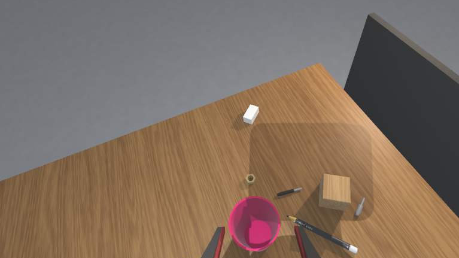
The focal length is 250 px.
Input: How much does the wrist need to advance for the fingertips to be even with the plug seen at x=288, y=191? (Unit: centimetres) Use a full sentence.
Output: The forward distance from the fingertips along the gripper's axis to the plug seen at x=288, y=191 is 35.4 centimetres.
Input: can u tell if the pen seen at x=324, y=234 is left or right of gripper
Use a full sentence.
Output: The side of the gripper that the pen seen at x=324, y=234 is on is the right.
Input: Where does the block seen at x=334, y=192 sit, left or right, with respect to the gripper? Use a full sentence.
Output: To grasp the block seen at x=334, y=192, the jaws have to slide right.
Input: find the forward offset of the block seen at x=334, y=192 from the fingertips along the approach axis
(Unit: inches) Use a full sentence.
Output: The block seen at x=334, y=192 lies ahead of the gripper tips, along the gripper axis, by 12.0 inches.
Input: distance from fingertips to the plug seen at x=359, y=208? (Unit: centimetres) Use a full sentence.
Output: The gap from the gripper tips to the plug seen at x=359, y=208 is around 40.5 centimetres.
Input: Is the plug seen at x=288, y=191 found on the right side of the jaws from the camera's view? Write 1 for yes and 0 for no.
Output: 1
